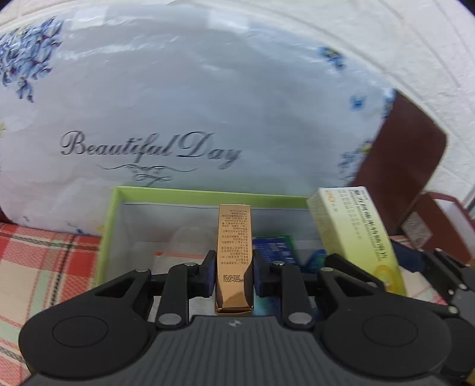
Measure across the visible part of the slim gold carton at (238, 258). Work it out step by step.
Actual span ≈ 2.1 cm
Opposite edges: (217, 258), (251, 258)
Apparent span = 251 - 217 = 34 px
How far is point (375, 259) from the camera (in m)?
0.15
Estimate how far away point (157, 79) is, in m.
0.14
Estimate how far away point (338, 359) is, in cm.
4.0
